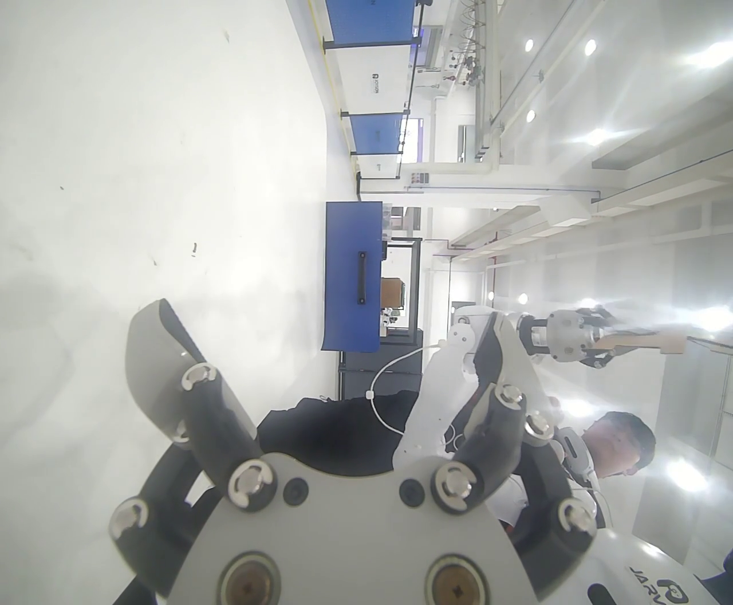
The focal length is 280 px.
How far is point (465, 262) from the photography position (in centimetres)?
792.7

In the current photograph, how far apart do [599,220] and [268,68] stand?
717.9 centimetres

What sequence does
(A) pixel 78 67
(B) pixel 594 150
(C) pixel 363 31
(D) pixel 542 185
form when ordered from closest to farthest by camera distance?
(A) pixel 78 67, (C) pixel 363 31, (B) pixel 594 150, (D) pixel 542 185

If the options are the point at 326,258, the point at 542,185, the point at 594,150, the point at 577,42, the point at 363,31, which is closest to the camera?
the point at 326,258

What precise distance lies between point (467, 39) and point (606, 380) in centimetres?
697.3

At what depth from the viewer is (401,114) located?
427.7cm

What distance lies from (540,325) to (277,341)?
0.396m

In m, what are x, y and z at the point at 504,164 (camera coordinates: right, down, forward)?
(3.115, -2.900, 5.638)

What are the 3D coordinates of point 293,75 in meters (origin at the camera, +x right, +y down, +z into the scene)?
(-0.101, -0.366, 0.426)

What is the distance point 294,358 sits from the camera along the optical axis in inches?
19.24

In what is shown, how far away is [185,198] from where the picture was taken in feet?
0.676

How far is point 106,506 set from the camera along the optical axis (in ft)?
0.454

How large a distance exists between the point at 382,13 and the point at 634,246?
5.546 m

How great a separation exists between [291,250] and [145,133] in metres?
0.295

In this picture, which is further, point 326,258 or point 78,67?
point 326,258

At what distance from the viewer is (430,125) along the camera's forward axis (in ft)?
19.642

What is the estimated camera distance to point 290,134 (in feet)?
1.415

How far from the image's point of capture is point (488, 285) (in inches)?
310.59

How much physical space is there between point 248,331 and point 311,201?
1.185 feet

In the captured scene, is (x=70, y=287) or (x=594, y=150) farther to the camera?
(x=594, y=150)

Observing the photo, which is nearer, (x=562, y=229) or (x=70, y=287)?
(x=70, y=287)

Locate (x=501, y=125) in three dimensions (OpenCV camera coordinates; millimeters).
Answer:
(2927, -3550, 5325)

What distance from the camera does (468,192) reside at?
5802mm
